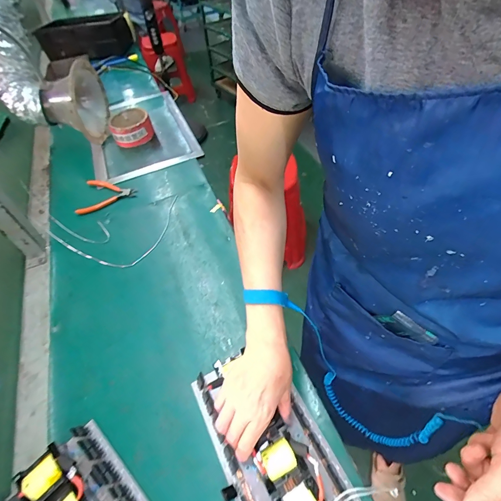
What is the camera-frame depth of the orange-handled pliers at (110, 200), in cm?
79.2
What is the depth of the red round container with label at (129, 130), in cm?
94.7
